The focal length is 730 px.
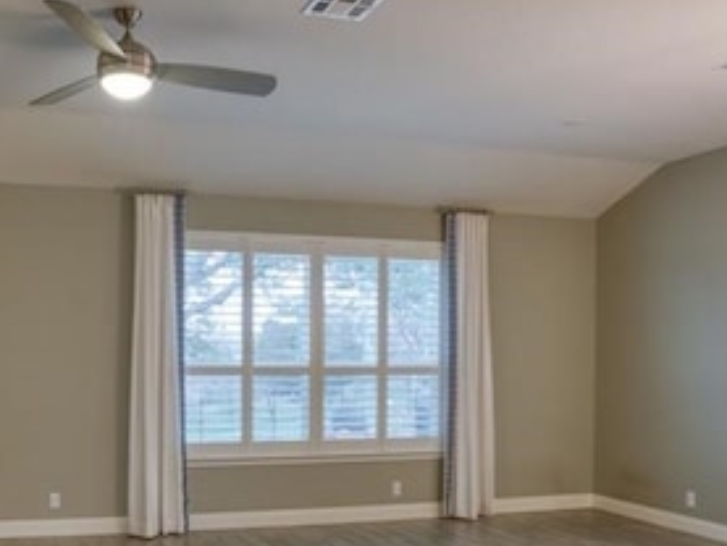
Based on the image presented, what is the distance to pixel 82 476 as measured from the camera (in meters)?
5.49

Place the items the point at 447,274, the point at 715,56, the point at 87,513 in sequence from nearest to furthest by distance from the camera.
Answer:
1. the point at 715,56
2. the point at 87,513
3. the point at 447,274

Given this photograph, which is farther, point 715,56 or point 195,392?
point 195,392

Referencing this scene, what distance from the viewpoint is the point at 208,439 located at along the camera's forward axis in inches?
235

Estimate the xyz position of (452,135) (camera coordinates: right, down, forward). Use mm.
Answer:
(593, -994, 5908)

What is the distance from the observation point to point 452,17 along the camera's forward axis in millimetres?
3828

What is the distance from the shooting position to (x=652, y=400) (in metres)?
7.08

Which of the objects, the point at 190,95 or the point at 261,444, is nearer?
the point at 190,95

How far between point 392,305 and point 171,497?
2653 mm

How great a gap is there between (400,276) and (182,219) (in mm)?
2127

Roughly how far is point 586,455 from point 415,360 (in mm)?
2040

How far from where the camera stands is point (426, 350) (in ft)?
23.1

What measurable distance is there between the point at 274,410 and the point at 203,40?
11.1 ft

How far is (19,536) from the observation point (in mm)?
5173

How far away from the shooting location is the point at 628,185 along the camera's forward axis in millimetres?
7451

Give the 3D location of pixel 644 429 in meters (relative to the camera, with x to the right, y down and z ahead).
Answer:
(2.42, 1.44, 7.13)

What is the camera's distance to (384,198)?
680 centimetres

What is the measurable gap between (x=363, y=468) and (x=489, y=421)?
124 cm

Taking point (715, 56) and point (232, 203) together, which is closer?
point (715, 56)

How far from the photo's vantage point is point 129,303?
5.80 metres

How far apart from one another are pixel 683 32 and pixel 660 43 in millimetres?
138

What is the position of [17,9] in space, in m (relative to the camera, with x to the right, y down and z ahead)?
(-1.62, -1.23, 3.32)

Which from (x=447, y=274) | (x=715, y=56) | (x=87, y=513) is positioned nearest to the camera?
(x=715, y=56)
